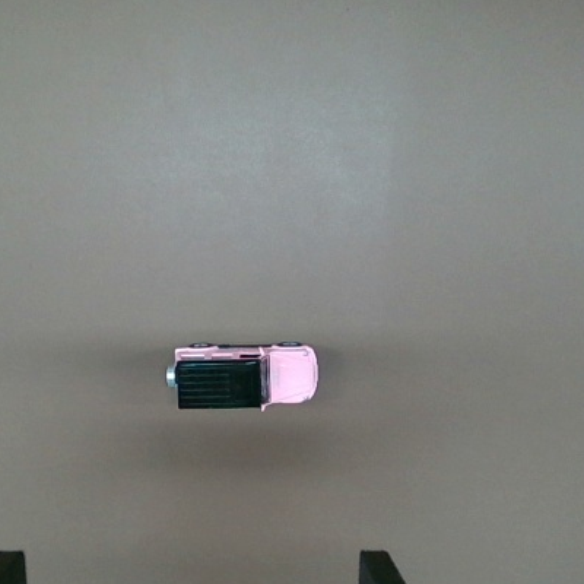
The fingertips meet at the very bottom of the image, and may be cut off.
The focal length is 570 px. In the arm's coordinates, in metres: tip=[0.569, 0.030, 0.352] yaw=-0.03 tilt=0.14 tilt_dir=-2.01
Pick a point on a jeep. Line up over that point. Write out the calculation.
Jeep: at (241, 378)
Going straight down, the gripper lands at: (239, 331)
Offset right in the picture ≈ 0.003 m
Offset up in the picture ≈ -0.029 m
Picture right, in the arm's axes = (cos(yaw), sin(yaw)) = (cos(-0.03), sin(-0.03)) = (1.000, -0.030)
Picture up, in the arm's axes = (-sin(yaw), cos(yaw)) = (0.030, 1.000)
Move = offset right * picture right + offset up * picture up = 0.003 * (1.000, -0.030) + (-0.029) * (0.030, 1.000) = (0.002, -0.029) m
New position = tip + move = (0.569, 0.030) + (0.002, -0.029) = (0.571, 0.001) m
Length of the move = sqrt(0.002^2 + (-0.029)^2) = 0.029 m
Already lined up (within 0.02 m)? 0.029 >= 0.02, so no
